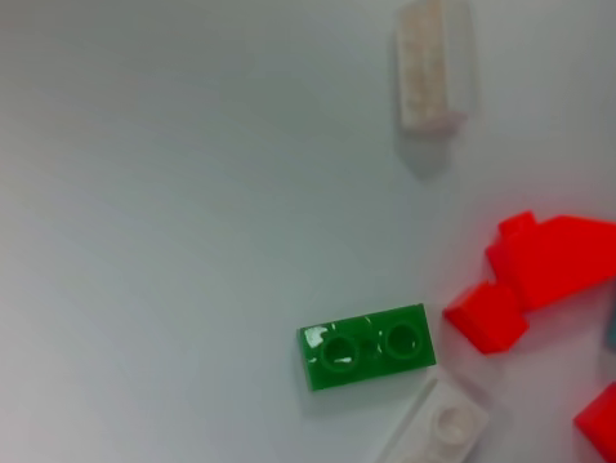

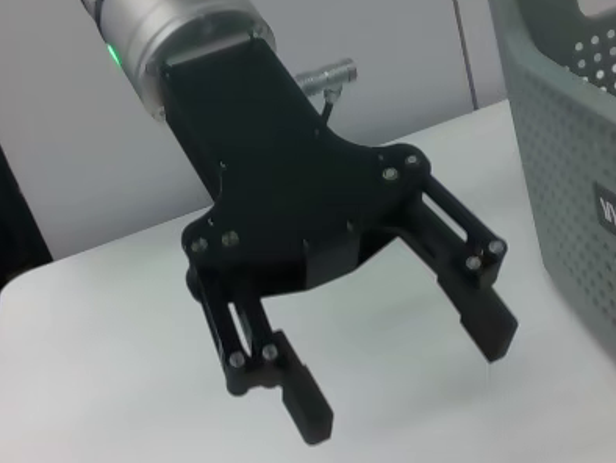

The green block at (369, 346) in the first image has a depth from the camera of 18.8 centimeters.
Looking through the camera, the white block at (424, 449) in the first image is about 18.3 centimeters away.
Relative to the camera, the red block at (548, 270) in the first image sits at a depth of 19.0 centimeters.
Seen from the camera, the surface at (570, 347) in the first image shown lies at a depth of 20.0 centimeters.
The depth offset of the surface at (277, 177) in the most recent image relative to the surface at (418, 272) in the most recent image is -23.8 centimeters.
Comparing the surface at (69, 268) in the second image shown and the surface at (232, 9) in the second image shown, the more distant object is the surface at (69, 268) in the second image shown.
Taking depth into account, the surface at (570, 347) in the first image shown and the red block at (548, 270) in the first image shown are 2.4 centimeters apart.
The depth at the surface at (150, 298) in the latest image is 66.1 centimeters.
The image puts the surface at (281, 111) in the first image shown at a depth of 20.4 centimeters.
